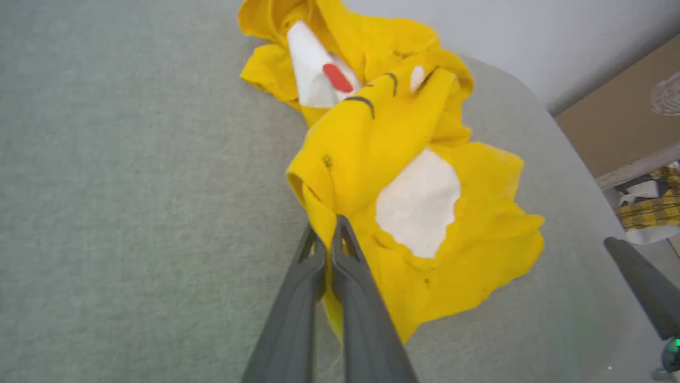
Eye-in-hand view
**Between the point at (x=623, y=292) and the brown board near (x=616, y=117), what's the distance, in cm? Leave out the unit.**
65.3

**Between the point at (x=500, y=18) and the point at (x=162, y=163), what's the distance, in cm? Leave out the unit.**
67.2

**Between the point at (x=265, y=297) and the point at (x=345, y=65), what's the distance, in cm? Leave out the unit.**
15.7

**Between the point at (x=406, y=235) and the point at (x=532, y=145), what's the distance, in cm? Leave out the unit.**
37.3

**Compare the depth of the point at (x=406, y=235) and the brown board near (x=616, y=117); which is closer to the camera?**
point at (x=406, y=235)

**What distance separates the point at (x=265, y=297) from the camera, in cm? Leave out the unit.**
13.9

